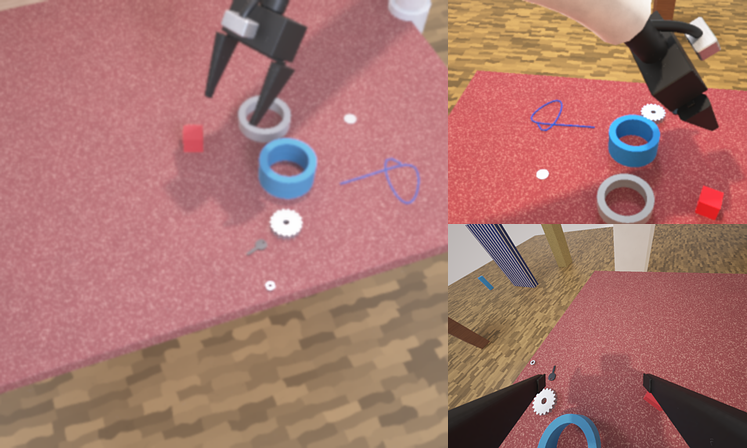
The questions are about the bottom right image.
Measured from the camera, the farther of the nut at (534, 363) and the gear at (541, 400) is the nut.
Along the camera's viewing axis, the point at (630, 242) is 1021 millimeters out.
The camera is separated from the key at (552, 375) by 318 millimeters.
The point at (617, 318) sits 402 millimeters from the camera.
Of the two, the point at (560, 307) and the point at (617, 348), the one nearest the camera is the point at (617, 348).
